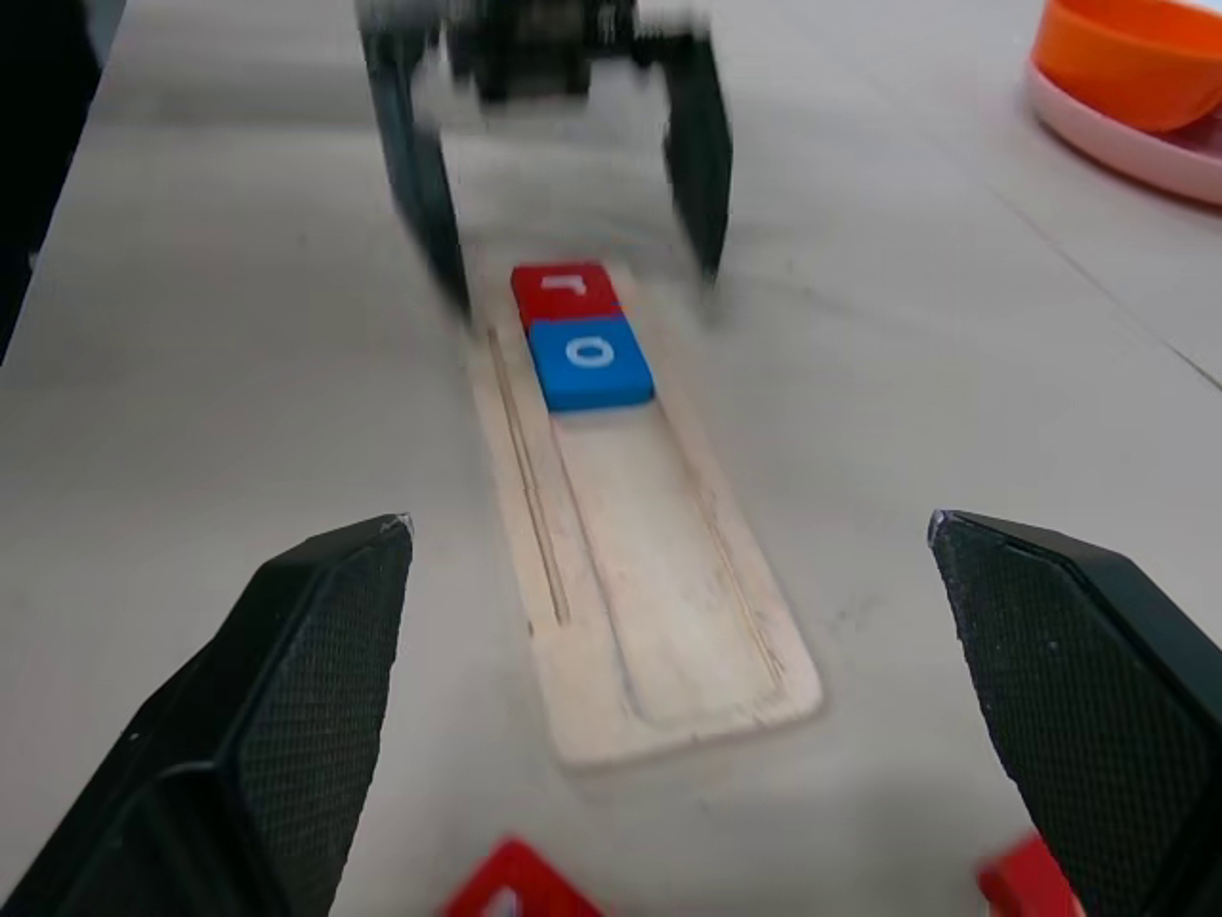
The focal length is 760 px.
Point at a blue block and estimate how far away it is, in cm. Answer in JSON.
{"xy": [592, 367], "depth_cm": 21.7}
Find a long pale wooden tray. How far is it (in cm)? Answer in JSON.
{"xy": [669, 648], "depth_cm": 16.6}
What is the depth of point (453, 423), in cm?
20.8
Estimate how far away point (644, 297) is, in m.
0.256
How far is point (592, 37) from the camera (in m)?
0.220
